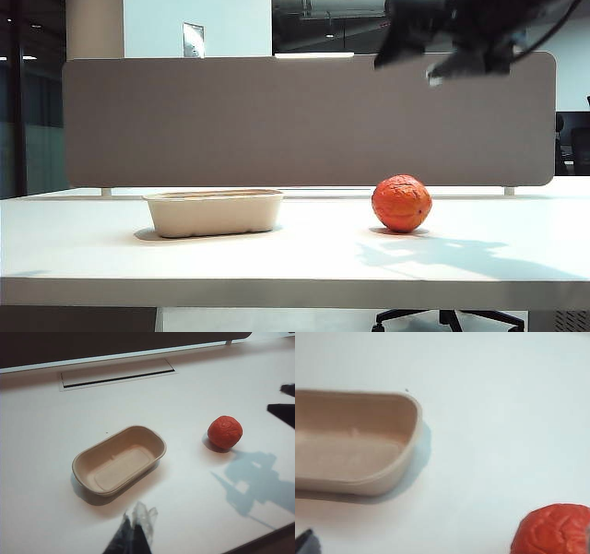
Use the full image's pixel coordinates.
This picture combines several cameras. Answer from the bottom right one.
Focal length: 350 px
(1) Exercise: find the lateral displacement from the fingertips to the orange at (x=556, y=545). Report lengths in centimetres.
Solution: 4.8 cm right
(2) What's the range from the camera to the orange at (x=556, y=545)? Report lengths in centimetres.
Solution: around 21.8 cm
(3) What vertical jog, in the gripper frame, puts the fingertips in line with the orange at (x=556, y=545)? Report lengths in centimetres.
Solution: 11.0 cm down
